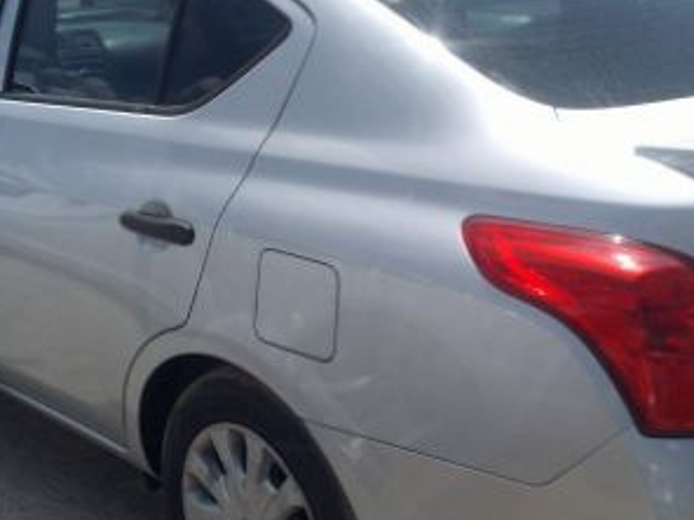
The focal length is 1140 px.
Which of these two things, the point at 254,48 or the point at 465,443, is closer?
the point at 465,443

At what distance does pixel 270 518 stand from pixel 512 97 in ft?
3.33

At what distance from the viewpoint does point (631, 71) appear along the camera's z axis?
7.43 ft

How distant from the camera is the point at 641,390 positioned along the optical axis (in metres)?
1.75

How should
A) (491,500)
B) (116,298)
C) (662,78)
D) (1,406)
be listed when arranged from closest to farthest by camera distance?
(491,500)
(662,78)
(116,298)
(1,406)

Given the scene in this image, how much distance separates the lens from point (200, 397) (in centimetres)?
249

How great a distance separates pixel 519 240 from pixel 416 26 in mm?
586

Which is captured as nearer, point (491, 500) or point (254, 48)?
point (491, 500)

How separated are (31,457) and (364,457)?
197 centimetres

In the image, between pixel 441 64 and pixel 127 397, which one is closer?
pixel 441 64

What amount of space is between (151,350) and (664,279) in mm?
1256

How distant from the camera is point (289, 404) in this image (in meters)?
2.22

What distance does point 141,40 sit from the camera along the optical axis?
9.06 feet

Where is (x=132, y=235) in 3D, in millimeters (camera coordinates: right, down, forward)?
(-480, -55, 2590)

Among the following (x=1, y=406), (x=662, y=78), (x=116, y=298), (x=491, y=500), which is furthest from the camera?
(x=1, y=406)

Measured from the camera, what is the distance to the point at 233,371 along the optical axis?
94.6 inches

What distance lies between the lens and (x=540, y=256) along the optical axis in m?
1.85

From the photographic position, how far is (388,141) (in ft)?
7.06

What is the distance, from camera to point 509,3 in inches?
96.3

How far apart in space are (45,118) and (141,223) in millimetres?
554

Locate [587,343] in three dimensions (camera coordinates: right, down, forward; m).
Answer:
(0.38, 0.13, 1.78)

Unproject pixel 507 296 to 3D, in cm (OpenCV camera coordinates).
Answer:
(26, 6, 186)

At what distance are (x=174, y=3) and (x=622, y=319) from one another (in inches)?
55.5
